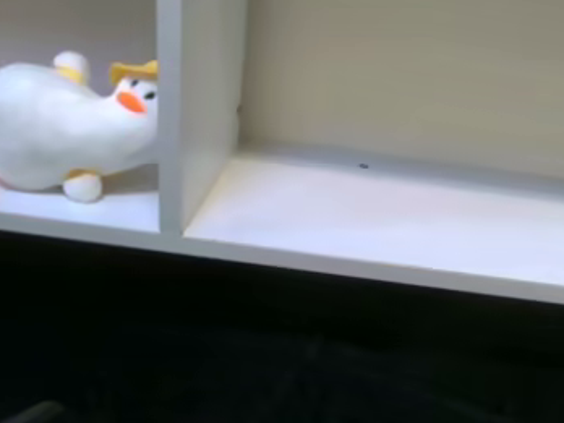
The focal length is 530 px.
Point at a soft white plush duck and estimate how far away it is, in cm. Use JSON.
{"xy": [60, 135], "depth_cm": 30.6}
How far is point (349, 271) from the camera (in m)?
0.32
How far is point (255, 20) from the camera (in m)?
0.44
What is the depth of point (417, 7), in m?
0.43
